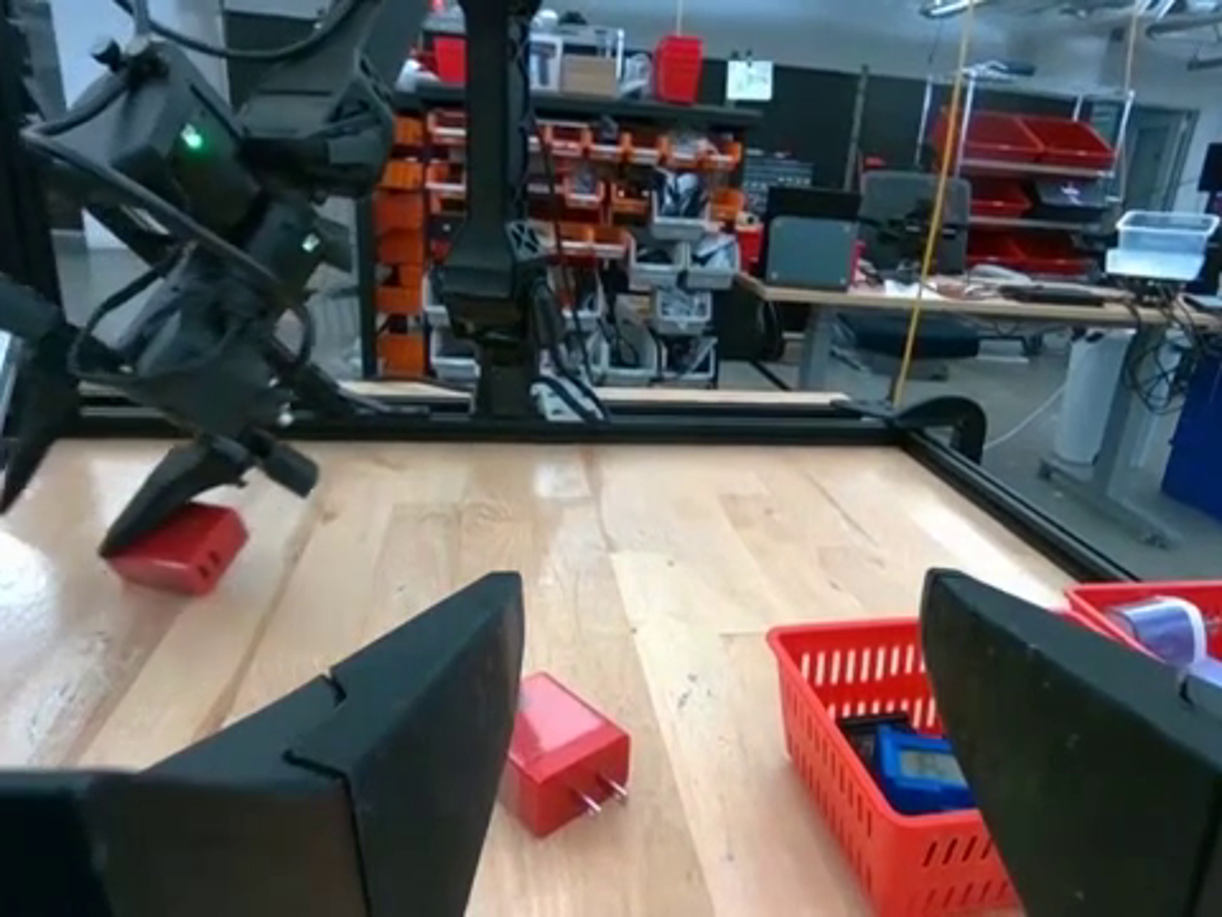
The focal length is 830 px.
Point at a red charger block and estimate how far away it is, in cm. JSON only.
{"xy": [566, 775], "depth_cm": 30.7}
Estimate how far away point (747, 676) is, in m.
0.41
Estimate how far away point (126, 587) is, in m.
0.45
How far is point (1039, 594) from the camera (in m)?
0.52
